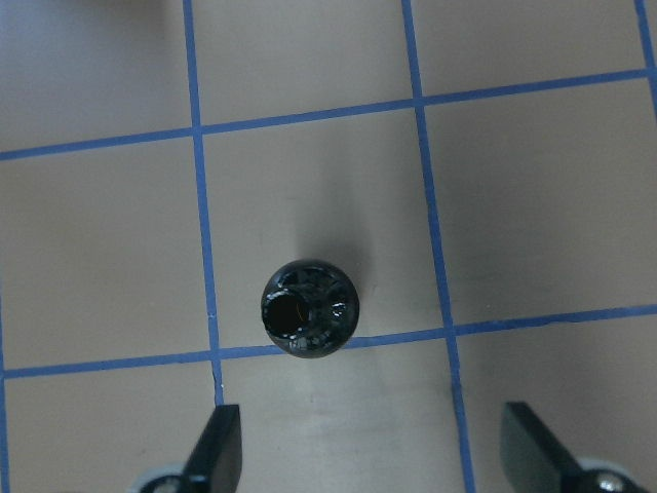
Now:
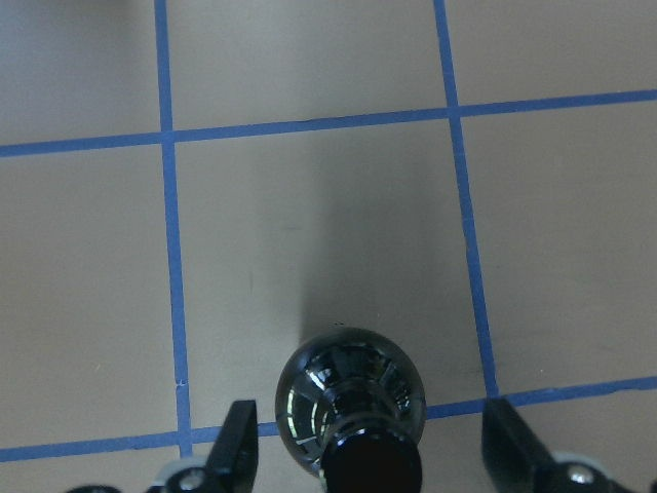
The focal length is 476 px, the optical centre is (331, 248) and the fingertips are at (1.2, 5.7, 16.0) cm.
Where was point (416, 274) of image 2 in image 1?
[388, 232]
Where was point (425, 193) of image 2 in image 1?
[395, 168]
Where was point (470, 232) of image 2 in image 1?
[431, 198]
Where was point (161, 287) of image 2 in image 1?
[195, 245]
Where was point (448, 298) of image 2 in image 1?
[413, 251]
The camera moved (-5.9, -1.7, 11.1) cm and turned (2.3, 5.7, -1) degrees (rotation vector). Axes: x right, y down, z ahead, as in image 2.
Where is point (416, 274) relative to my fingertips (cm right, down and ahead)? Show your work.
Same point in image 1: (388, 232)
Lens distortion: small
Corrected for the turn = (388, 232) rotated by (-2.3, -5.7, 1) degrees = (340, 252)
Parallax in x = 340 − 416 = -76 px
Pixels from centre = 340 − 331 = 9 px
Depth = (focal length × move right − pixels from centre × move ahead) ÷ parallax = (476 × (-5.9) − 9 × 11.1) ÷ (-76) = (-2808.4 − 99.9) ÷ (-76) = -2908.3 ÷ (-76) = 38.3 cm
Right of the camera = (x − centre x) × depth ÷ focal length = (416 − 331) × 38.3 ÷ 476 = 6.8 cm
Down from the camera = (y − centre y) × depth ÷ focal length = (274 − 248) × 38.3 ÷ 476 = 2.1 cm
From the fingertips = (right, down, depth) − fingertips = (6.8, 2.1, 38.3) − (1.2, 5.7, 16.0) = (5.6, -3.6, 22.3) cm
Between the fingers? no
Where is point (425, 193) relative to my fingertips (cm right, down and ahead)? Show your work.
Same point in image 1: (395, 168)
Lens distortion: small
Corrected for the turn = (395, 168) rotated by (-2.3, -5.7, 1) degrees = (348, 189)
Parallax in x = 348 − 425 = -77 px
Pixels from centre = 348 − 331 = 17 px
Depth = (focal length × move right − pixels from centre × move ahead) ÷ parallax = (476 × (-5.9) − 17 × 11.1) ÷ (-77) = (-2808.4 − 188.7) ÷ (-77) = -2997.1 ÷ (-77) = 38.9 cm
Right of the camera = (x − centre x) × depth ÷ focal length = (425 − 331) × 38.9 ÷ 476 = 7.7 cm
Down from the camera = (y − centre y) × depth ÷ focal length = (193 − 248) × 38.9 ÷ 476 = -4.5 cm
From the fingertips = (right, down, depth) − fingertips = (7.7, -4.5, 38.9) − (1.2, 5.7, 16.0) = (6.5, -10.2, 22.9) cm
Between the fingers? no
